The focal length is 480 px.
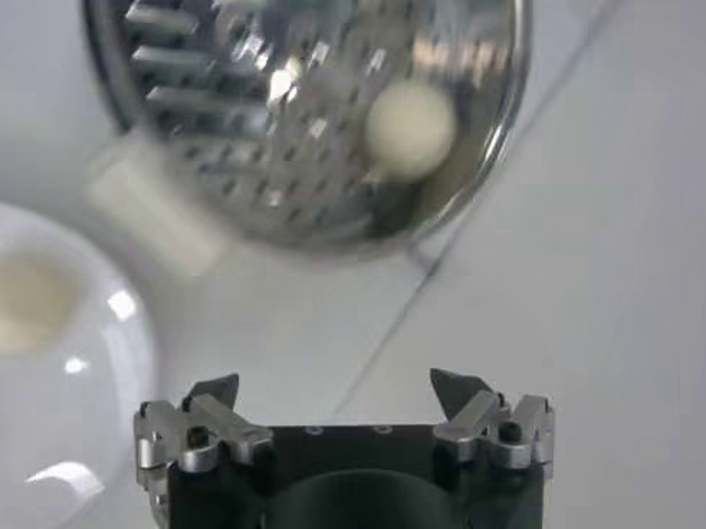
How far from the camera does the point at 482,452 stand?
153mm

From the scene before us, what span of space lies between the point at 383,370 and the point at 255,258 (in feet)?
0.712

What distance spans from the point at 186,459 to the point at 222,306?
367 millimetres

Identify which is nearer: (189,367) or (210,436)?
(210,436)

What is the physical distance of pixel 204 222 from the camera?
0.272 m

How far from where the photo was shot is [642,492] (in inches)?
14.29

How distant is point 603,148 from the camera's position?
1.938ft

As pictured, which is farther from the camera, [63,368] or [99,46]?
[63,368]

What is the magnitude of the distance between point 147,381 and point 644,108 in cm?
63.5

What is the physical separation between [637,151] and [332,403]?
456 mm

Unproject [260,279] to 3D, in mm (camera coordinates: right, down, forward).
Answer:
(-101, 17, 509)

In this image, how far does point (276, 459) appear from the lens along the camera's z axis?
0.145m

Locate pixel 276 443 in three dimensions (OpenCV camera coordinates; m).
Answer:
(-0.025, 0.058, 0.150)

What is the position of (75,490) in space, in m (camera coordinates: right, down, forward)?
(-0.271, 0.221, 0.435)

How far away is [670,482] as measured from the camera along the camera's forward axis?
356 mm

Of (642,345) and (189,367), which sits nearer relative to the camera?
(642,345)

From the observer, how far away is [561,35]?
2.244 feet

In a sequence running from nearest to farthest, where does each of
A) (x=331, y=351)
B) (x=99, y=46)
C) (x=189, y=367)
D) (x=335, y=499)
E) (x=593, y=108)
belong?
(x=335, y=499)
(x=99, y=46)
(x=189, y=367)
(x=331, y=351)
(x=593, y=108)

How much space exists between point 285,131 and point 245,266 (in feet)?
0.635

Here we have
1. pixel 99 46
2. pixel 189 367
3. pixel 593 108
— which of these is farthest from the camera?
pixel 593 108

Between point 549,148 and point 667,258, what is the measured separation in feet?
0.783

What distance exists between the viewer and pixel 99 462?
0.442 meters

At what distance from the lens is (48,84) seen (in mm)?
380
